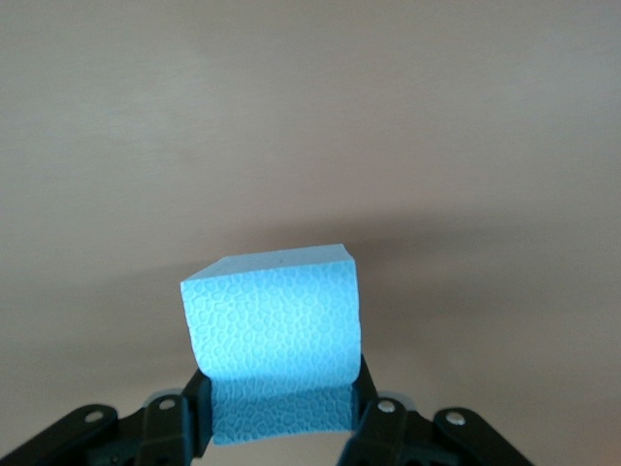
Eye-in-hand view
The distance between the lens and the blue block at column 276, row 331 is 0.124 m.
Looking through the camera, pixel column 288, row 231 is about 0.257 m away.
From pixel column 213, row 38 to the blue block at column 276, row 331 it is 0.196 m.
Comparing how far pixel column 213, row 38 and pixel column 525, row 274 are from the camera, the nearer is pixel column 213, row 38.
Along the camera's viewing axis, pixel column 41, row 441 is 0.098 m out.
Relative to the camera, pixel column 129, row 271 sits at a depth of 0.251 m.
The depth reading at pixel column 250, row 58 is 0.237 m.
